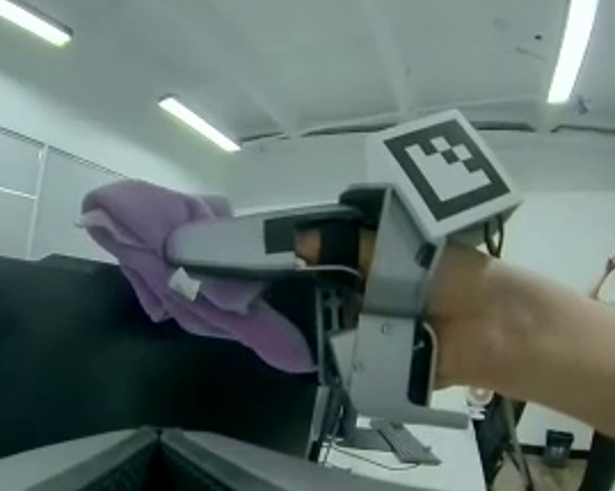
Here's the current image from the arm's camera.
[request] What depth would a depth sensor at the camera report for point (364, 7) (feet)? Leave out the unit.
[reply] 8.5
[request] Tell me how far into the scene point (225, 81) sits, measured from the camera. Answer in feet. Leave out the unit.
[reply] 12.1
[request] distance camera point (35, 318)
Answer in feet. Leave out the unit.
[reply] 0.5
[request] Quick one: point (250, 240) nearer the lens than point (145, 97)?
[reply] Yes
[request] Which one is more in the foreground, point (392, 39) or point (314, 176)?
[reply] point (392, 39)
